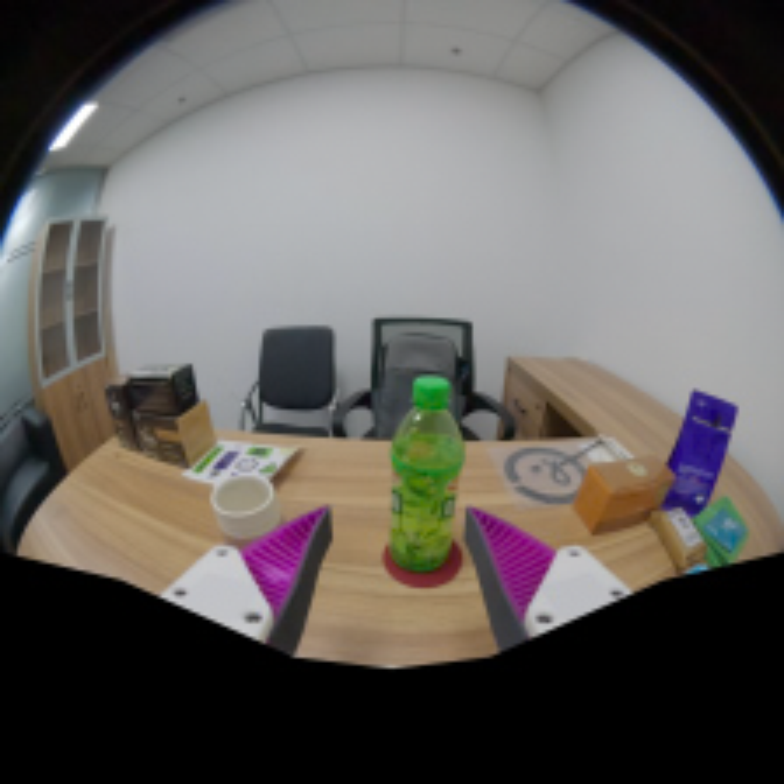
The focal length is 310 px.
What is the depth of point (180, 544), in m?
0.271
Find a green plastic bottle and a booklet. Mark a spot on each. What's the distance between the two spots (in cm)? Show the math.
Green plastic bottle: pixel (425, 481), depth ≈ 23.2 cm
Booklet: pixel (239, 460), depth ≈ 47.3 cm
Offset across the image ≈ 29.6 cm
Depth offset = 47.3 - 23.2 = 24.1 cm
Straight-line distance = √(offset across the image² + depth offset²) = √(29.6² + 24.1²) = 38.2 cm
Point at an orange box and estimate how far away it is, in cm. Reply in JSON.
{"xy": [621, 495], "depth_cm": 27.3}
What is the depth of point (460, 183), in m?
1.317
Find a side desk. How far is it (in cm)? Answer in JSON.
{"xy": [596, 397], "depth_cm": 79.2}
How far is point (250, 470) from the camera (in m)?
0.448
